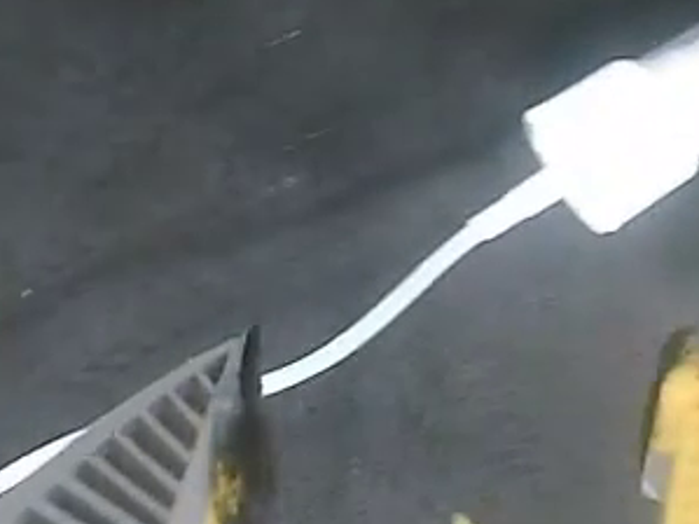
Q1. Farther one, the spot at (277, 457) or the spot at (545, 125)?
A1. spot at (277, 457)

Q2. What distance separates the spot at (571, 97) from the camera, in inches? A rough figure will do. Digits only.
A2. 7

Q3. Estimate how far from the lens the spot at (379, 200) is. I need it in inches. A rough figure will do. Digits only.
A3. 7

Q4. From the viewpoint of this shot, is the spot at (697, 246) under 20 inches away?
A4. yes

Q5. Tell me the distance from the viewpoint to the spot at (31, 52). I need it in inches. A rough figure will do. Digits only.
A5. 7

